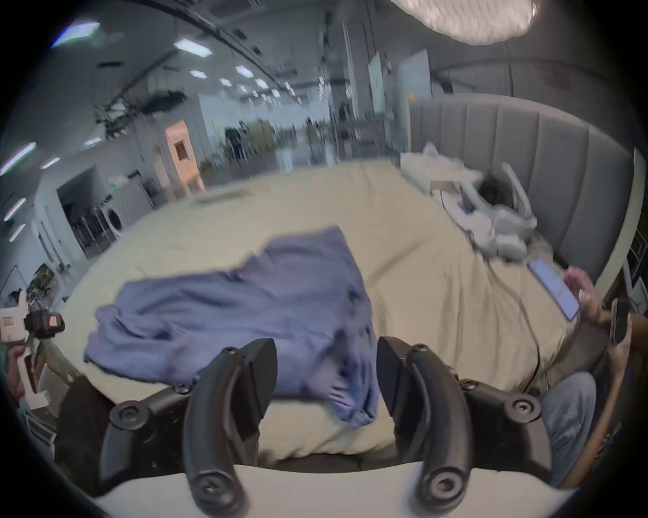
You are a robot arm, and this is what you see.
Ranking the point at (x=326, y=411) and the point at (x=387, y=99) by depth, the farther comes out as the point at (x=387, y=99).
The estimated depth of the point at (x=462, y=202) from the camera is 43.6 centimeters.
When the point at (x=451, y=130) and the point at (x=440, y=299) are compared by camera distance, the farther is the point at (x=451, y=130).
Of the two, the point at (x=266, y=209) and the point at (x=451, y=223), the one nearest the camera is the point at (x=451, y=223).
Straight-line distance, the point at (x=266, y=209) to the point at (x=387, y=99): 382.8 centimeters.
